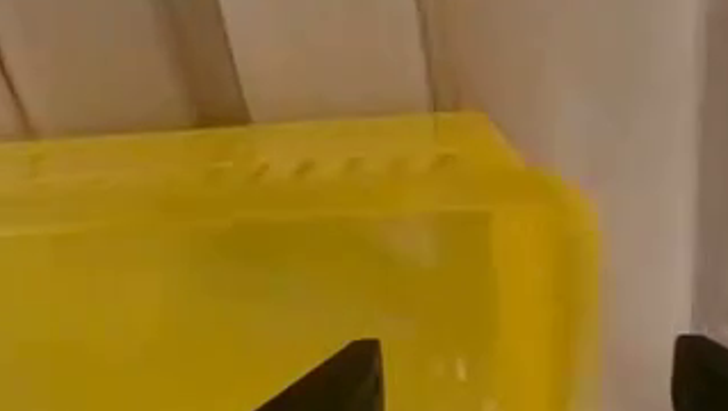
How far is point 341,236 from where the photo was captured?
0.17 metres

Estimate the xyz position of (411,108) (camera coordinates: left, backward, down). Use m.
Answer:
(-0.010, -0.154, -0.020)

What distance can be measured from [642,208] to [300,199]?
0.269 ft

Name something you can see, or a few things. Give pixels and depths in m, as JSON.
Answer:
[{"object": "yellow basket", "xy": [158, 332], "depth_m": 0.190}]

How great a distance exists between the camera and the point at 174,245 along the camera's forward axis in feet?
0.58

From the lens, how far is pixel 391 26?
14.7cm

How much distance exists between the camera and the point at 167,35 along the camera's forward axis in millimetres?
156

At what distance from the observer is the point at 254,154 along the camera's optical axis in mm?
144

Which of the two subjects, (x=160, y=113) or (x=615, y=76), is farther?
(x=160, y=113)

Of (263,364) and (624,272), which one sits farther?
(263,364)

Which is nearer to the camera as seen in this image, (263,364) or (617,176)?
(617,176)

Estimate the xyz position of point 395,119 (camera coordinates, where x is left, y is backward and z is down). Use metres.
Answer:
(-0.007, -0.154, -0.017)

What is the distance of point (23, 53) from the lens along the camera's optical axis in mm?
164

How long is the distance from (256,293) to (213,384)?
31 mm

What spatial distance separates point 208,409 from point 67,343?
3.8 centimetres

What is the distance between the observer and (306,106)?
158 mm

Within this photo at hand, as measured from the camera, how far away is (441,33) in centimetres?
14.5

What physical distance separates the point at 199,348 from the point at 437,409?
0.202 ft
